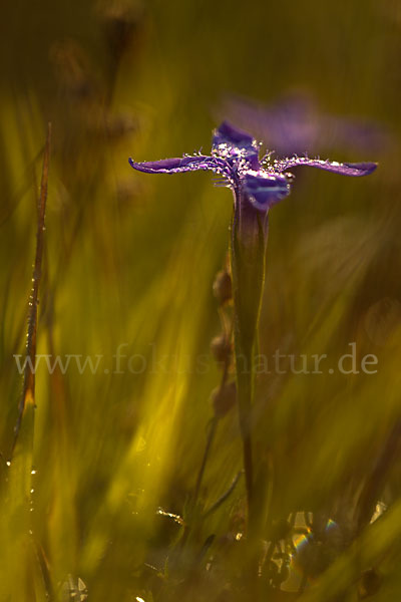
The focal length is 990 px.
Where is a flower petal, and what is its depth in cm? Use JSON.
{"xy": [327, 166], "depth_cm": 17.2}
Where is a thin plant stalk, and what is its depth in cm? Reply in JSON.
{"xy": [32, 331], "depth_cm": 17.1}
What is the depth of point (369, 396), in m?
0.184
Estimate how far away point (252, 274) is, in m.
0.171
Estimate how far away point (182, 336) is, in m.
0.218
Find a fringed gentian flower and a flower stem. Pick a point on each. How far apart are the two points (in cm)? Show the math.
Fringed gentian flower: pixel (247, 242), depth ≈ 17.2 cm
Flower stem: pixel (246, 321), depth ≈ 17.1 cm
Gap in the image plane ≈ 1.4 cm
Depth gap = 17.2 - 17.1 = 0.1 cm
Distance = √(gap in the image plane² + depth gap²) = √(1.4² + 0.1²) = 1.4 cm
